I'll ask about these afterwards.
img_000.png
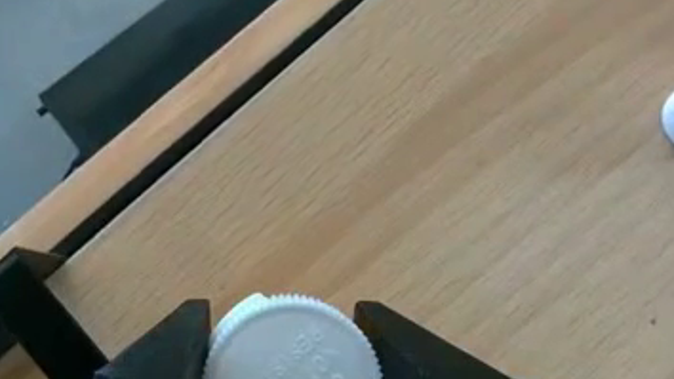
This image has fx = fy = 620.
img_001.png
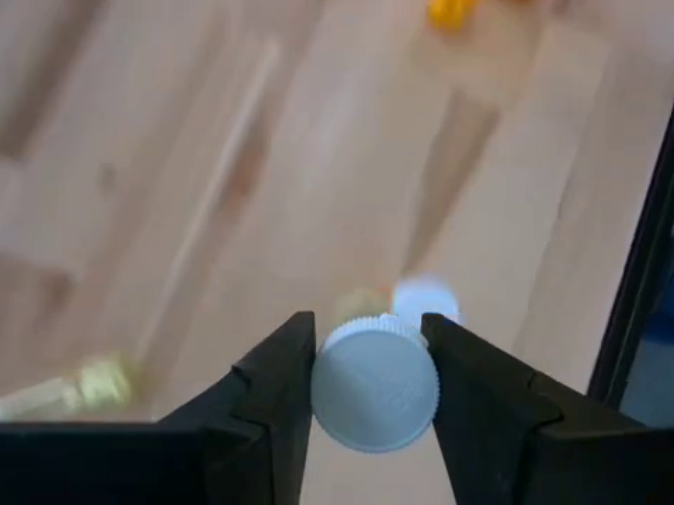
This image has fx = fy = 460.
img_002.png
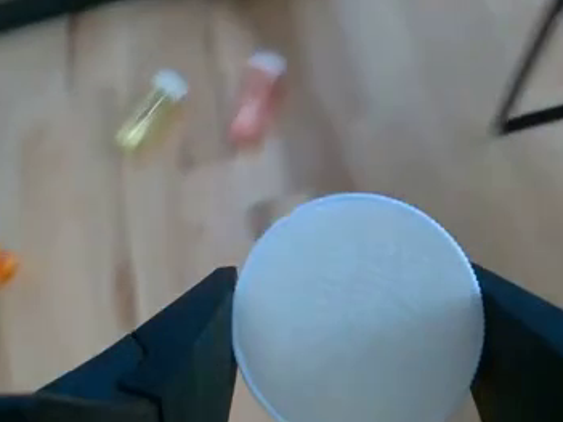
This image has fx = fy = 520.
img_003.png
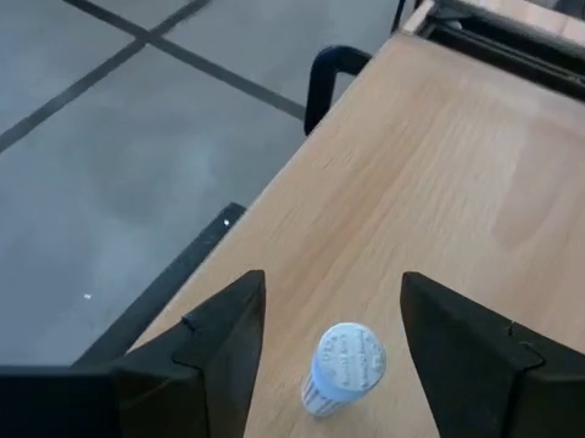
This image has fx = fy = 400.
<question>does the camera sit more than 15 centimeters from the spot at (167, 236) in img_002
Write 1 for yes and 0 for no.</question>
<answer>1</answer>
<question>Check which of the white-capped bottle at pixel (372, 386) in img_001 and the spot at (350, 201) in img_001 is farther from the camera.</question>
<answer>spot at (350, 201) in img_001</answer>
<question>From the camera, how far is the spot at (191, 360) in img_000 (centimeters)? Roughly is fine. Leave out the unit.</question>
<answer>8</answer>
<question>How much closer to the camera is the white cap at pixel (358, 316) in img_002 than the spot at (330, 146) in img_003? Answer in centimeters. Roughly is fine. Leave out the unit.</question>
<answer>14</answer>
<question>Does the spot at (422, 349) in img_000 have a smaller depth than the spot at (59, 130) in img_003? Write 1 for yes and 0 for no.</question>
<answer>1</answer>
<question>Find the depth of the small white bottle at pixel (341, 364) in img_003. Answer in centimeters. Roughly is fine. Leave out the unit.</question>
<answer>10</answer>
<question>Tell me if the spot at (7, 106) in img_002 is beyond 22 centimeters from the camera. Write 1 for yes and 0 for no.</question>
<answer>1</answer>
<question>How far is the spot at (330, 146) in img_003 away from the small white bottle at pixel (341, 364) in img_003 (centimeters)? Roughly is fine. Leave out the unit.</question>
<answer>16</answer>
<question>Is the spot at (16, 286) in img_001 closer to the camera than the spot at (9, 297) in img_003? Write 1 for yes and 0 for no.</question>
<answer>1</answer>
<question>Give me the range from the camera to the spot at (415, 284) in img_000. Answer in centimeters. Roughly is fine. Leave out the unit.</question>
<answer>15</answer>
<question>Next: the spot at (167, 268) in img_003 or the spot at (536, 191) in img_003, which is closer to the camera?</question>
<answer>spot at (536, 191) in img_003</answer>
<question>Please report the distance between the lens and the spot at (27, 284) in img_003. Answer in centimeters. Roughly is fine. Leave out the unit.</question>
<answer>119</answer>
